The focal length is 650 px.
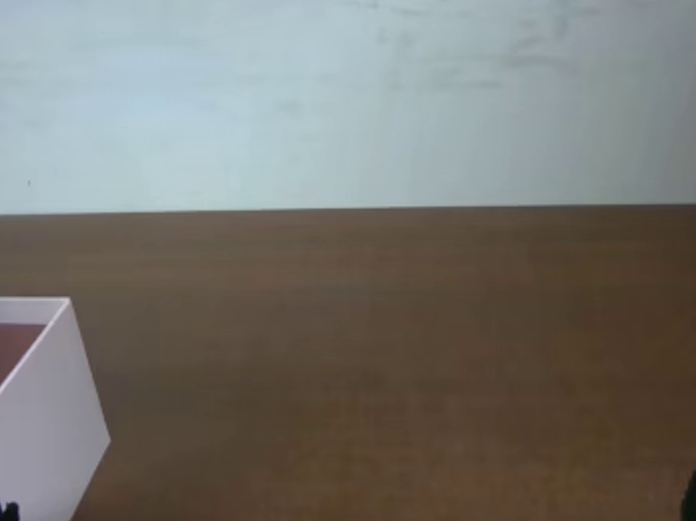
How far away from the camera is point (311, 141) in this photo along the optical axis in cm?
60.4

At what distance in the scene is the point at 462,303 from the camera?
0.475 metres

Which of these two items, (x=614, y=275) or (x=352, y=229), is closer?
(x=614, y=275)

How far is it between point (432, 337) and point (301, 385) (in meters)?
0.098

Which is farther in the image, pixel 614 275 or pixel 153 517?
pixel 614 275

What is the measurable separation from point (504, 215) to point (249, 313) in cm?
26.8

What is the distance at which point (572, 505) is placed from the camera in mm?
309

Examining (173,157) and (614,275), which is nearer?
(614,275)

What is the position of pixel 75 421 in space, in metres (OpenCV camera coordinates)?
(-0.132, 0.078, 0.306)

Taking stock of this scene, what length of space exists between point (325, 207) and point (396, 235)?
0.089 meters

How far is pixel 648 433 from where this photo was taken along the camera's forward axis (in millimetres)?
351

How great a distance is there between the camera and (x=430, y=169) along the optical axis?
61.4cm

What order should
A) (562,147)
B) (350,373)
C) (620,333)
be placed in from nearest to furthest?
(350,373)
(620,333)
(562,147)

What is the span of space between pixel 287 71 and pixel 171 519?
399mm

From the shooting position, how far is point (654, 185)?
61.7cm

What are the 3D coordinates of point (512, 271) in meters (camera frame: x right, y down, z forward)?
(0.127, 0.009, 0.513)

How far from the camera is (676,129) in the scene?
59.2 cm

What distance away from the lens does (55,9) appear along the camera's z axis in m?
0.553

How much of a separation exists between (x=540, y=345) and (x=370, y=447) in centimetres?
14.4

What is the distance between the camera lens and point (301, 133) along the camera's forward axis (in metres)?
0.600

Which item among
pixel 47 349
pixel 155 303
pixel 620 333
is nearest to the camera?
pixel 47 349

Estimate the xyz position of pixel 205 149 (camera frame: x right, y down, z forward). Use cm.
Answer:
(-13.4, -10.4, 60.8)

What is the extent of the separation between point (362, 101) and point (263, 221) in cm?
14.2
